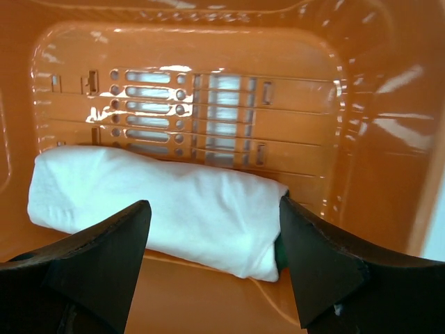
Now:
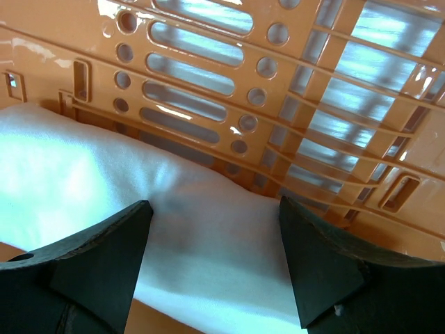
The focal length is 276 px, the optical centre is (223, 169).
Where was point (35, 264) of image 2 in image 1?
on the gripper
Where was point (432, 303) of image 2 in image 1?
on the gripper
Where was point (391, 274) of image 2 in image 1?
on the gripper
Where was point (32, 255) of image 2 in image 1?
on the gripper
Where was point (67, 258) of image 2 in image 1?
on the gripper
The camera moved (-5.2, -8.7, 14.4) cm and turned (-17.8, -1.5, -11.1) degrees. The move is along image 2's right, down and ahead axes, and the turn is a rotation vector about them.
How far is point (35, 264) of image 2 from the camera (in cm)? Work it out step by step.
Match in image 1: it moves with the camera, so can't triangulate
Depth by eye ≈ 6.2 cm
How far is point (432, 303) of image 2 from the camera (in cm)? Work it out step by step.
Match in image 1: it moves with the camera, so can't triangulate
Depth by eye ≈ 4.5 cm
